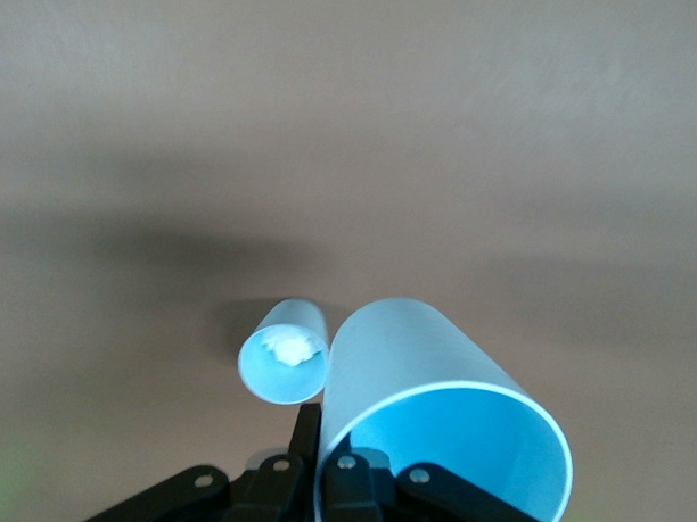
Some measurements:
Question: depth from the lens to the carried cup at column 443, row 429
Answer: about 0.191 m

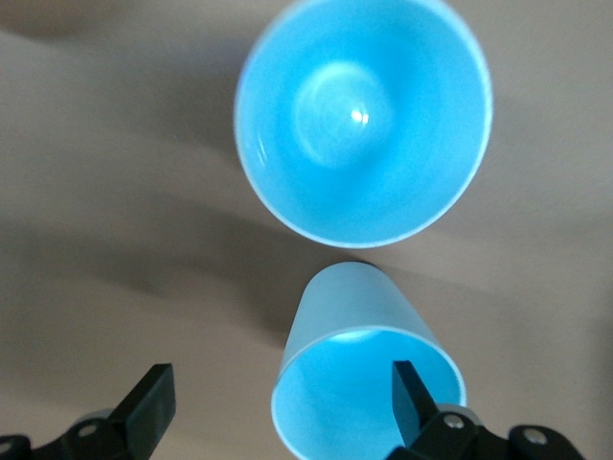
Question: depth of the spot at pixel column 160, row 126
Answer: about 0.191 m

